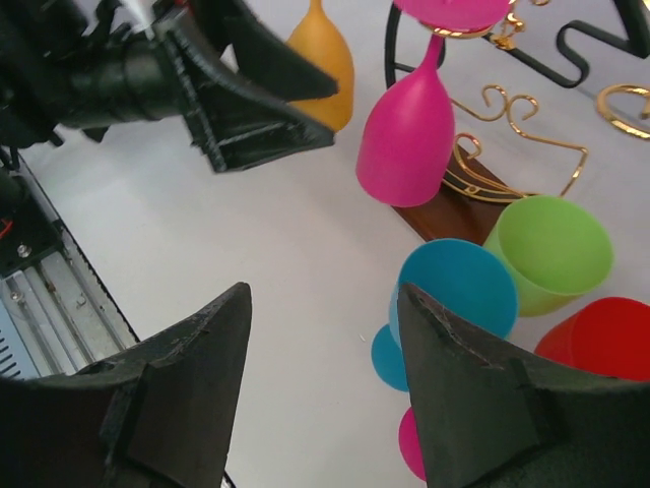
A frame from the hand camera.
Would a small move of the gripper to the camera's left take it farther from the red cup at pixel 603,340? yes
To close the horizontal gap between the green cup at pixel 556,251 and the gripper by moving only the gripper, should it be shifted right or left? right
